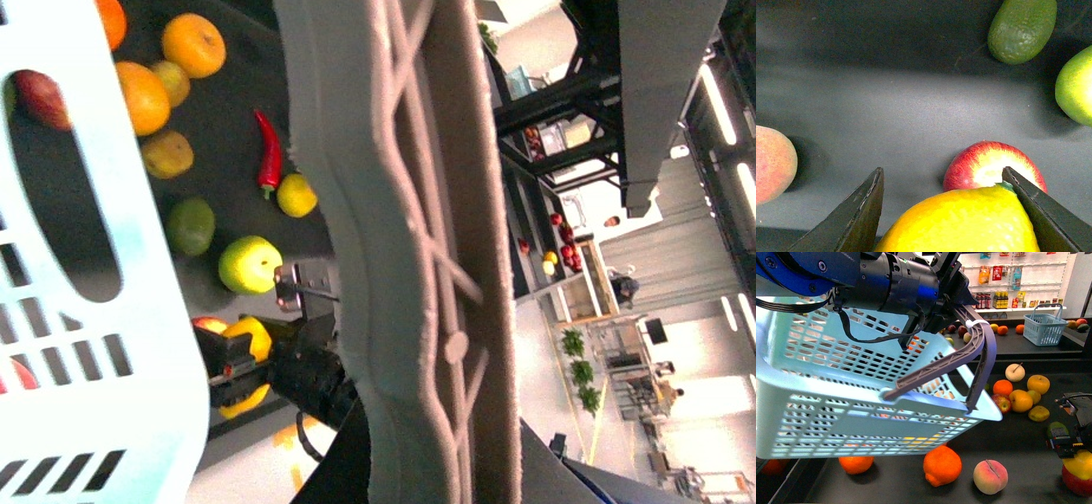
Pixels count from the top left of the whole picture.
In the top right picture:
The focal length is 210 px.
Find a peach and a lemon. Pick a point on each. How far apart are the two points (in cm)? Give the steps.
Peach: at (771, 163), depth ≈ 17.9 cm
Lemon: at (966, 221), depth ≈ 6.8 cm
Offset in the image plane ≈ 14.5 cm
Depth offset = 17.9 - 6.8 = 11.1 cm
Straight-line distance = √(offset in the image plane² + depth offset²) = √(14.5² + 11.1²) = 18.3 cm
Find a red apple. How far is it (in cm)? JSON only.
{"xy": [987, 163], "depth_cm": 17.2}
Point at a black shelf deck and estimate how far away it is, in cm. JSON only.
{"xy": [888, 105], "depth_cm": 24.3}
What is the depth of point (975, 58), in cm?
25.2
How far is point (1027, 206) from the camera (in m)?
0.079
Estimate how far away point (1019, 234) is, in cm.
6.7
